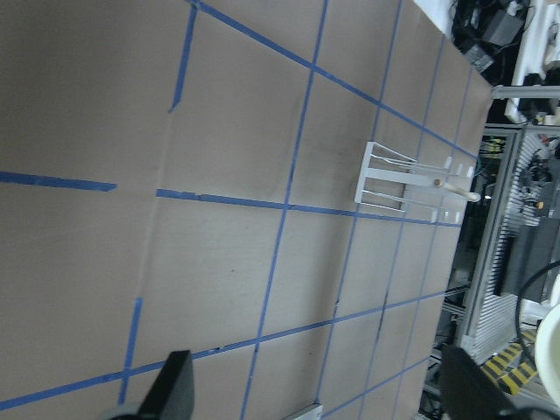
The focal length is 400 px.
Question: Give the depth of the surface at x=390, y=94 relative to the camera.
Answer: Approx. 88.9 cm

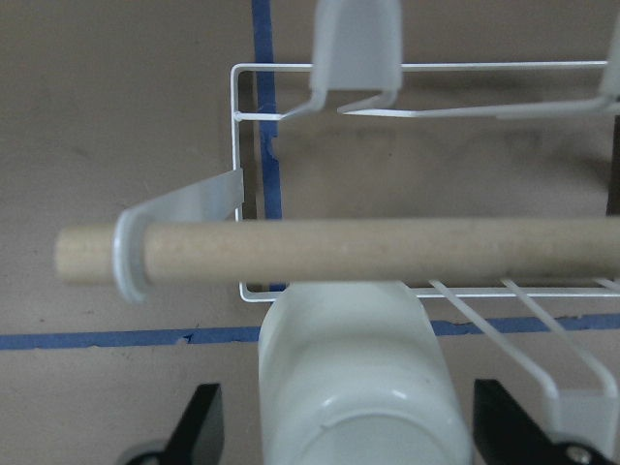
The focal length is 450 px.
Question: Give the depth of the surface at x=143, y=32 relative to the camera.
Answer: Approx. 24.7 cm

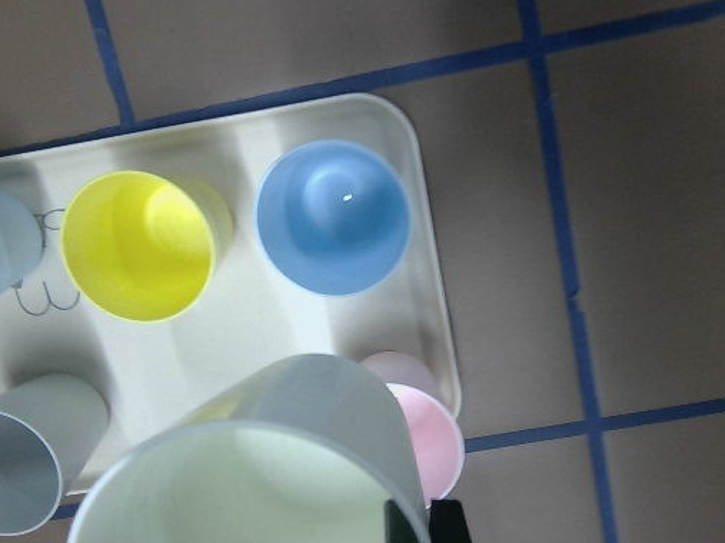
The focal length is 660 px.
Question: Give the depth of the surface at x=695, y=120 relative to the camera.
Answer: Approx. 35.2 cm

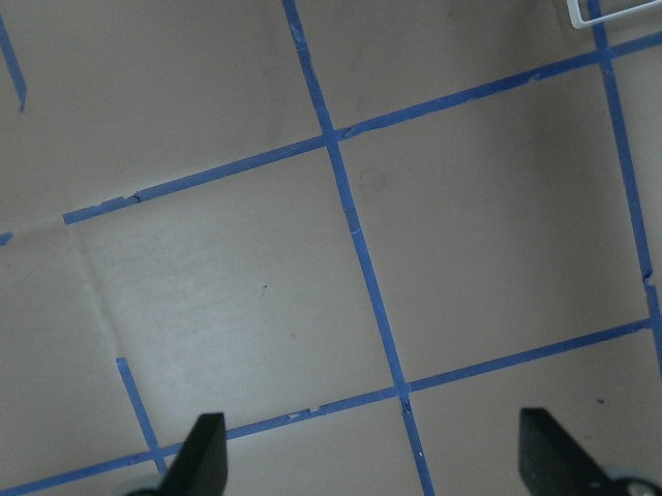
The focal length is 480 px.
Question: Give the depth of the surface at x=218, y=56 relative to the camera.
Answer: Approx. 40.6 cm

